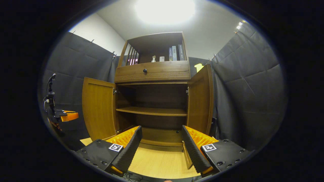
How far away does the dark knob seen at (x=145, y=71) sit from the point where this was shot? Roughly is fine. Reply in plain English.

It's 51 centimetres away.

Which one is less deep in the scene, the surface at (x=144, y=64) or the small bottle seen at (x=153, y=58)? Reply in plain English.

The surface at (x=144, y=64) sits closer.

Can you tell how far the surface at (x=166, y=43) is from the camera? Roughly is fine. Reply in plain English.

I'd say 74 centimetres.

Work out whether the surface at (x=146, y=73) or the surface at (x=170, y=123) is the more distant one. Reply in plain English.

The surface at (x=170, y=123), by depth.

Quick one: depth of the surface at (x=119, y=39)? Roughly is fine. Reply in plain English.

Maybe 143 centimetres.

Q: distance between the small bottle seen at (x=153, y=58) and the surface at (x=166, y=43)? Roughly is fine. Reply in plain English.

Looks like 25 centimetres.

How far does the camera sit from the surface at (x=215, y=114)? Roughly is fine. Reply in plain English.

Roughly 99 centimetres from the viewpoint.

